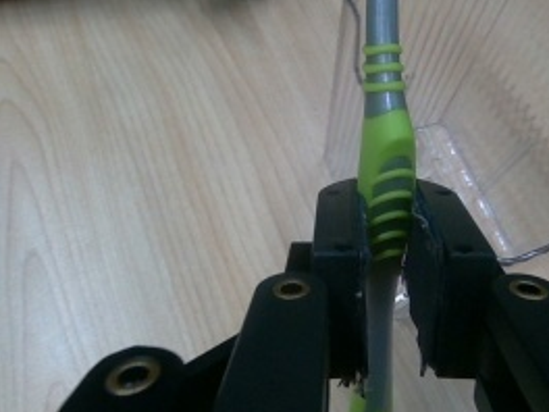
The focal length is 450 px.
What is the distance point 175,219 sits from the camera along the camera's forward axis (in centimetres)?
23.0

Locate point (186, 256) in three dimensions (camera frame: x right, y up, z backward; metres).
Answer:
(-0.041, -0.024, -0.222)

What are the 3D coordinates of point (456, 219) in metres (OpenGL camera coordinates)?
(0.035, -0.003, -0.083)

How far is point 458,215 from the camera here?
0.08 m

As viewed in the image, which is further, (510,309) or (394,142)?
(394,142)

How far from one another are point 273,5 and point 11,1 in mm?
153

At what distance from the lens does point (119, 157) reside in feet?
0.80

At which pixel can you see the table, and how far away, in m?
(86,188), 0.236 m

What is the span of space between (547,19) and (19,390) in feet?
0.86

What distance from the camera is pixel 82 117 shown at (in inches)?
9.97

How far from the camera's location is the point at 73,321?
0.21 m

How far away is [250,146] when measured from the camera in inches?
9.81

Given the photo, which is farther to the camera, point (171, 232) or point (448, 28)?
point (171, 232)

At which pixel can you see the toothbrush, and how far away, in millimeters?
(387, 173), 91 millimeters

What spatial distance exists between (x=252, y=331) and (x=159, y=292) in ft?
0.52

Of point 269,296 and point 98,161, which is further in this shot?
point 98,161

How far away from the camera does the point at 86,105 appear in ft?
0.84

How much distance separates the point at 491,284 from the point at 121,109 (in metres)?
0.23

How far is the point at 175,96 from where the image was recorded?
261 mm
